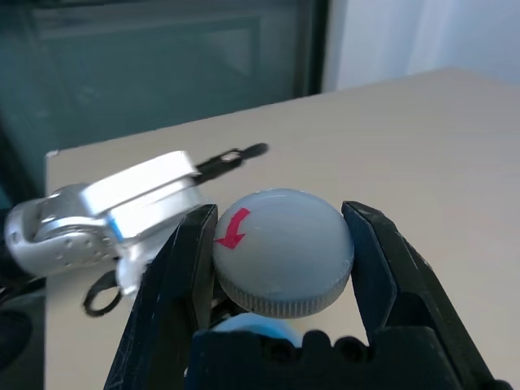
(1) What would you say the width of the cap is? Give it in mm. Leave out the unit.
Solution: 50
